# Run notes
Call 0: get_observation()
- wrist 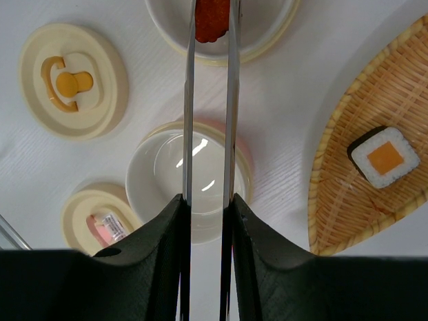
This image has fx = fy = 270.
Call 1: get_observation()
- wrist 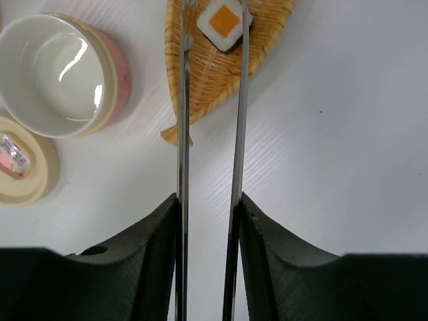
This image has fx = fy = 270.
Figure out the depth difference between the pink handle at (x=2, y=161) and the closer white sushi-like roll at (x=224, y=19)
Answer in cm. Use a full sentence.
From the camera, the pink handle at (x=2, y=161) is more distant than the white sushi-like roll at (x=224, y=19) by 7.4 centimetres.
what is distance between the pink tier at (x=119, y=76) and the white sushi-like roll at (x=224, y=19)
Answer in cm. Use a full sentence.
The distance of the pink tier at (x=119, y=76) from the white sushi-like roll at (x=224, y=19) is about 11.3 centimetres.
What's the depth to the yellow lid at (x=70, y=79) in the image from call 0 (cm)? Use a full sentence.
Looking through the camera, the yellow lid at (x=70, y=79) in the image from call 0 is about 26.5 centimetres away.
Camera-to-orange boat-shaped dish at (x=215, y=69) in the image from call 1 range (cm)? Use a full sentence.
The camera sees the orange boat-shaped dish at (x=215, y=69) in the image from call 1 at a depth of 27.1 centimetres.
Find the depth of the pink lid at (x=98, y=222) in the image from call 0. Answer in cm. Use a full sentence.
The depth of the pink lid at (x=98, y=222) in the image from call 0 is 31.1 centimetres.
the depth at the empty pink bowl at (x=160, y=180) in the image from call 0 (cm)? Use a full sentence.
The estimated depth of the empty pink bowl at (x=160, y=180) in the image from call 0 from the camera is 27.9 centimetres.
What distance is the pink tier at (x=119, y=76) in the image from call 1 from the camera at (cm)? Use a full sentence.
The pink tier at (x=119, y=76) in the image from call 1 is at a depth of 26.0 centimetres.
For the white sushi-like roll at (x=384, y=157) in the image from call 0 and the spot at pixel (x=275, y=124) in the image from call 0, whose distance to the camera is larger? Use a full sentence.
Between the white sushi-like roll at (x=384, y=157) in the image from call 0 and the spot at pixel (x=275, y=124) in the image from call 0, the greater distance from the camera belongs to the spot at pixel (x=275, y=124) in the image from call 0.
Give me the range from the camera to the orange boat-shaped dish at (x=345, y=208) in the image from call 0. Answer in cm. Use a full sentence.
From where the picture was taken, the orange boat-shaped dish at (x=345, y=208) in the image from call 0 is about 24.5 centimetres away.
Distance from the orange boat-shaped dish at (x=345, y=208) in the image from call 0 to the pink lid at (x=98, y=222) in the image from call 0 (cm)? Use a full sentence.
The segment joining the pink lid at (x=98, y=222) in the image from call 0 and the orange boat-shaped dish at (x=345, y=208) in the image from call 0 has a length of 26.4 centimetres.
